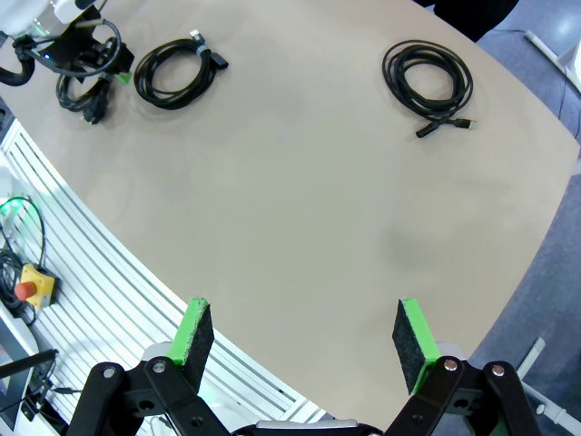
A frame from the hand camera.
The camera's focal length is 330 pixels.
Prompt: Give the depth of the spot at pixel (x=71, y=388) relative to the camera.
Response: ~59.3 centimetres

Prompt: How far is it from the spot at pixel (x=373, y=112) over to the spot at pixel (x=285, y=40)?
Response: ~17.4 centimetres

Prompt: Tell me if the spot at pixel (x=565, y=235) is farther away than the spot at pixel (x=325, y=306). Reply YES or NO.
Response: YES

